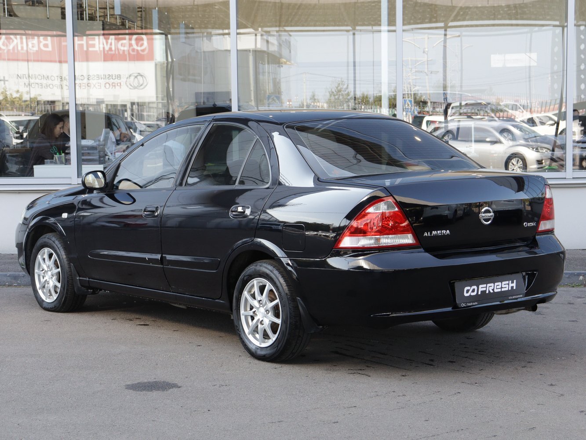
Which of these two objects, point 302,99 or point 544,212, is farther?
point 302,99

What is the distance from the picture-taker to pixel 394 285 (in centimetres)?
462

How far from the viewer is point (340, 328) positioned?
249 inches

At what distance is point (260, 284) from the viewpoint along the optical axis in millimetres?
5293

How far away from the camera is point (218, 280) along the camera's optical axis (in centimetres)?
555

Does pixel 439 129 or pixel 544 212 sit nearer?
pixel 544 212

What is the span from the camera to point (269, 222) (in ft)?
16.8

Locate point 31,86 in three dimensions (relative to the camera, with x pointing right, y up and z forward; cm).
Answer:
(-384, 196, 1193)

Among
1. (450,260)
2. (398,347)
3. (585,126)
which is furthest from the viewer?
(585,126)

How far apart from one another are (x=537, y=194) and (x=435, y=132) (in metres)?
7.30

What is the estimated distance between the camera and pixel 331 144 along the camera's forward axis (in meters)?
5.34

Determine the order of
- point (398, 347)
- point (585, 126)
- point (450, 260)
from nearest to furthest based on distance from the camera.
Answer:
point (450, 260)
point (398, 347)
point (585, 126)

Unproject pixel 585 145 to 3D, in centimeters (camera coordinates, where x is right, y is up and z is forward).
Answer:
(403, 102, 1117)

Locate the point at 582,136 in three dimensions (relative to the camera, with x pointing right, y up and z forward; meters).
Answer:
(4.03, 1.16, 11.27)

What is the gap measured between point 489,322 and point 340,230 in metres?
2.41

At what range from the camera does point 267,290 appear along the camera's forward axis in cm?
521

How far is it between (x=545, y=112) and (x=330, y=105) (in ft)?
11.2

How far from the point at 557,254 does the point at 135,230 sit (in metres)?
3.05

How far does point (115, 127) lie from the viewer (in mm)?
12102

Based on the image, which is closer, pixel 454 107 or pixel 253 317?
pixel 253 317

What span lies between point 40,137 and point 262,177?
729 cm

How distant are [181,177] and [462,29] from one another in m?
8.52

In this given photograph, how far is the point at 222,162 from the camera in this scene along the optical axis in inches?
225
